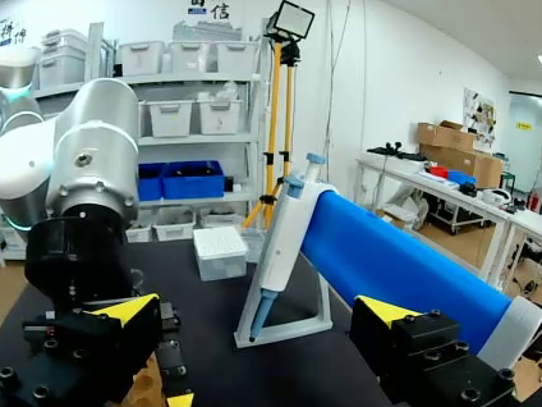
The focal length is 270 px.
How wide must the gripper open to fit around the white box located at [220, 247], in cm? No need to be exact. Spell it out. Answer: Ten centimetres
